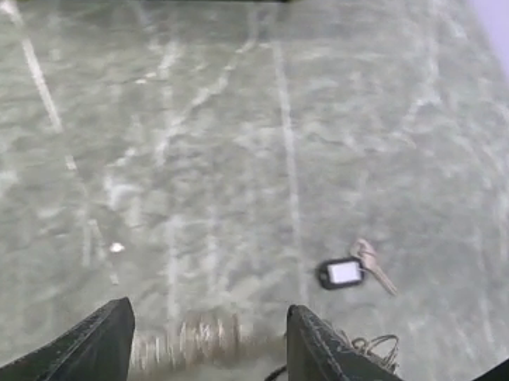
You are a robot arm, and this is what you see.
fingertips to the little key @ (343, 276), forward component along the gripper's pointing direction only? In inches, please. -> 6.6 inches
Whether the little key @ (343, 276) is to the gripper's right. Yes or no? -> Yes
